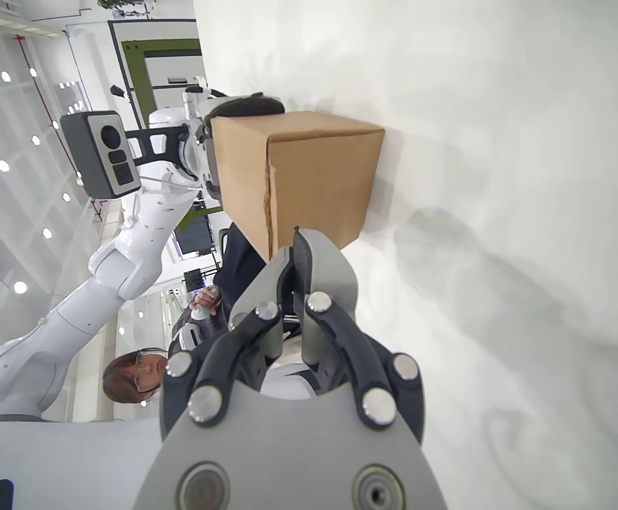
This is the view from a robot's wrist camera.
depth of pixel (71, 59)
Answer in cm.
407.0
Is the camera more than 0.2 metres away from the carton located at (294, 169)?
No
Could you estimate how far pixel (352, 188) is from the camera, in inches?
5.8
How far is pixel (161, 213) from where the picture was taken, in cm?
34.6
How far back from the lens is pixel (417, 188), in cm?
12.7
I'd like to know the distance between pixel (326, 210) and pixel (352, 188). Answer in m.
0.023
